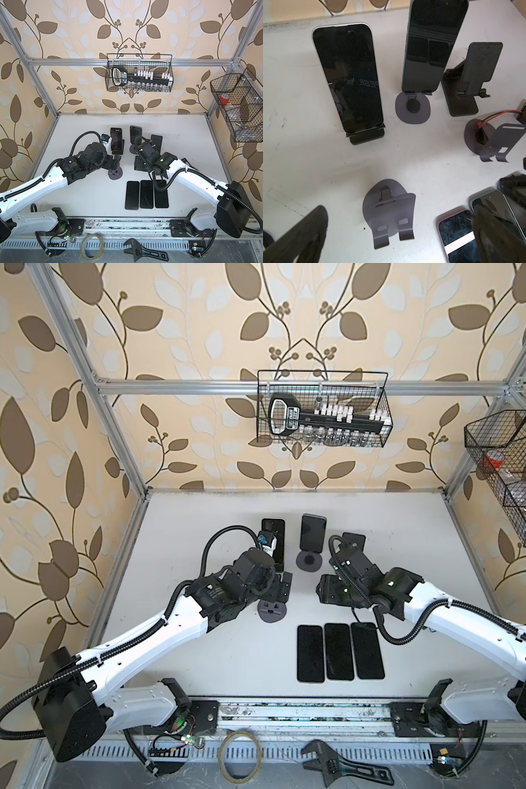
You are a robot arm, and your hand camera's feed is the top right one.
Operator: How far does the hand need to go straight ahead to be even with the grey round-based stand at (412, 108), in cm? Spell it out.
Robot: twenty-six centimetres
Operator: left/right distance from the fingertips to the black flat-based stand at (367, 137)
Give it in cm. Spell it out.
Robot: left by six centimetres
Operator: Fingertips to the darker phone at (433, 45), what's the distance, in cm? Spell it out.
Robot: twenty-one centimetres
